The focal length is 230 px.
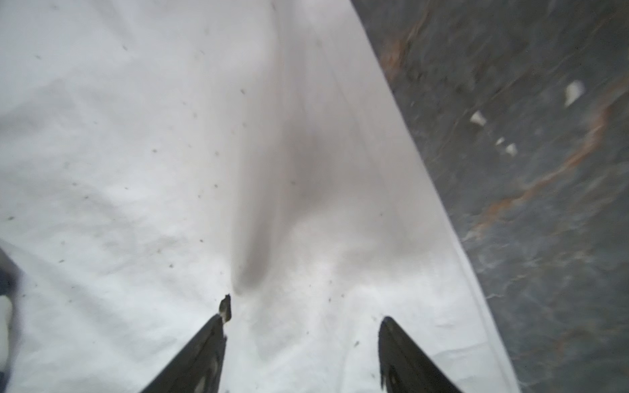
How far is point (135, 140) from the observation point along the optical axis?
13.1 cm

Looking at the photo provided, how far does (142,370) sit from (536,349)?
25.3cm

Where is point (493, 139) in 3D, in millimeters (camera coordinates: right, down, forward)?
(100, -30, 132)

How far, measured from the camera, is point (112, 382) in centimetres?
14.7

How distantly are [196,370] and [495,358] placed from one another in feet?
0.570

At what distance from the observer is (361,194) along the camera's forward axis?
13.7 centimetres

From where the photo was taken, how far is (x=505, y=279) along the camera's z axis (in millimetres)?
140

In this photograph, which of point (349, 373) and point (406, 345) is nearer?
point (406, 345)

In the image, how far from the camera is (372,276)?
0.466ft

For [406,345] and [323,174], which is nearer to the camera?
[406,345]

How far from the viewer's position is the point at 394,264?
0.141 m

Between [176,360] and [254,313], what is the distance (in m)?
0.084

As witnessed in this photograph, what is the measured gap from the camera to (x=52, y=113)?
132 millimetres

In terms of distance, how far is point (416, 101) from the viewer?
130 mm

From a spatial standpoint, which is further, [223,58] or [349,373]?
[349,373]

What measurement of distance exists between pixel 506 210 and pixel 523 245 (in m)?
0.022

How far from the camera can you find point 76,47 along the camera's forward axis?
5.03 inches

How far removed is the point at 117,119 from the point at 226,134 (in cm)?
6.7

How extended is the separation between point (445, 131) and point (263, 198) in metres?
0.112

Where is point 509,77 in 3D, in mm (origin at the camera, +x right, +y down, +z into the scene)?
(106, -60, 128)

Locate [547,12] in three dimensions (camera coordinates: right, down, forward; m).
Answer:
(0.121, -0.089, 0.124)
